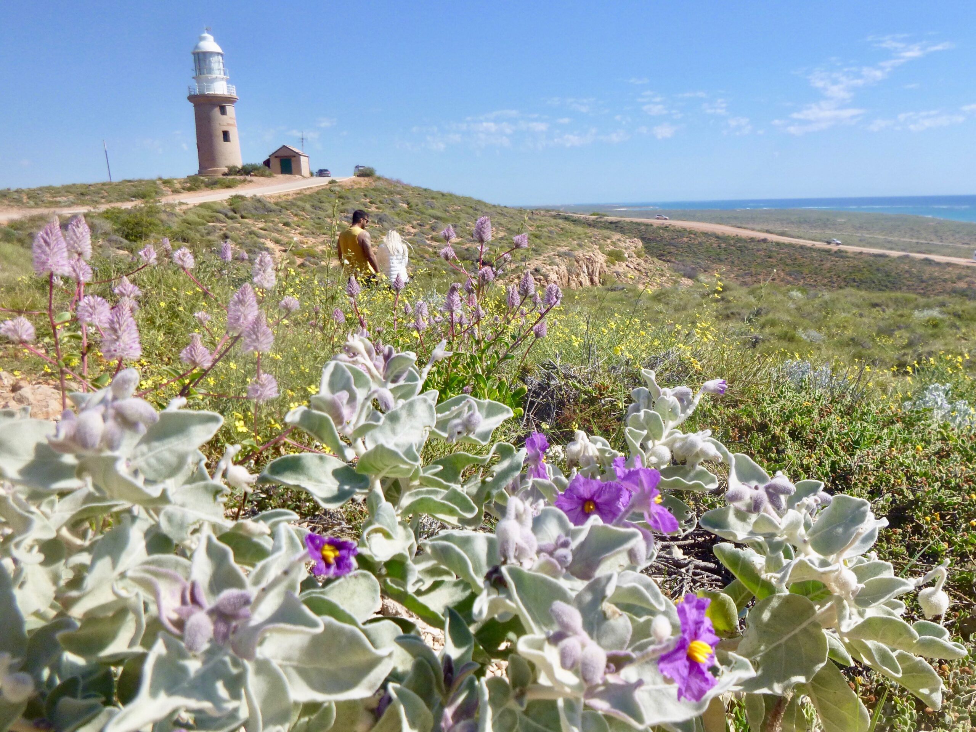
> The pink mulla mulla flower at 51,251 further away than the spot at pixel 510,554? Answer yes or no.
Yes
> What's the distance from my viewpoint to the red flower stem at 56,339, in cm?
Somewhere near 115.8 centimeters.
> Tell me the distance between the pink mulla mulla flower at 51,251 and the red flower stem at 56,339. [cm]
~16.5 centimeters
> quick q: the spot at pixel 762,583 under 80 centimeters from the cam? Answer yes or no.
No
